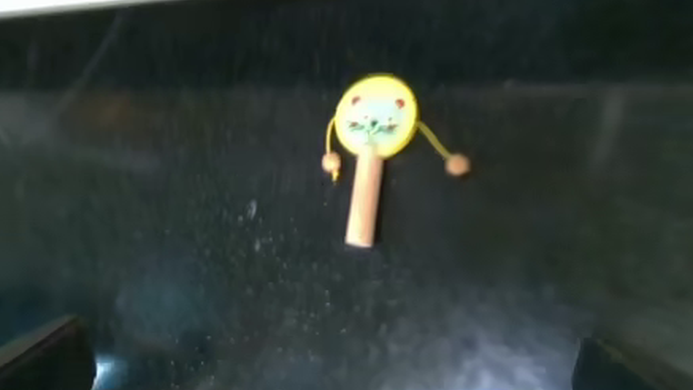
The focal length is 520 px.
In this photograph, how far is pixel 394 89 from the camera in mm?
293

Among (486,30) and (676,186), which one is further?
(486,30)

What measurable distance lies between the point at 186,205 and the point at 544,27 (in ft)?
0.808

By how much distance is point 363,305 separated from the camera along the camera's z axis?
292mm

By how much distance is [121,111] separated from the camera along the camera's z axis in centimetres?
38.2

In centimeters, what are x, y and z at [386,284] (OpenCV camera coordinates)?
(2.2, 4.9, 28.9)

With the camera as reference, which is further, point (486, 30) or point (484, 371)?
point (486, 30)

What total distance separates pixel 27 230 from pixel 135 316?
5.10 inches

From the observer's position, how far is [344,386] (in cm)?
28.8

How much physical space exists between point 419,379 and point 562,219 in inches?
4.34

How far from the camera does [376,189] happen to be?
0.289 metres

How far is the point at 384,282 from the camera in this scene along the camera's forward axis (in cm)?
29.0

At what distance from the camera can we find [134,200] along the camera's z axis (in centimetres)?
36.5

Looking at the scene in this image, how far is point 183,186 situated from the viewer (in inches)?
13.83

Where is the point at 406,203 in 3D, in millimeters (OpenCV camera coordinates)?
(34, 5, 293)

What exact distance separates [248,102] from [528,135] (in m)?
0.179

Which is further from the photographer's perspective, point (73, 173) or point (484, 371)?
point (73, 173)

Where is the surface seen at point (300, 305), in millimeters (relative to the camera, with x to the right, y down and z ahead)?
(-27, 64, 306)

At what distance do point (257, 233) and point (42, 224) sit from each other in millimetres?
190

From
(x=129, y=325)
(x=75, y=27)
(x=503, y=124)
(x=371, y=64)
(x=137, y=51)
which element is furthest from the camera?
(x=75, y=27)

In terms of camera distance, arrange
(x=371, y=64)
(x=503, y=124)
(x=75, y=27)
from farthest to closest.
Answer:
(x=75, y=27), (x=371, y=64), (x=503, y=124)

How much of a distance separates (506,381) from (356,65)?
0.640 feet

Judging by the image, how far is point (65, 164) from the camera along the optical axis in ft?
1.298
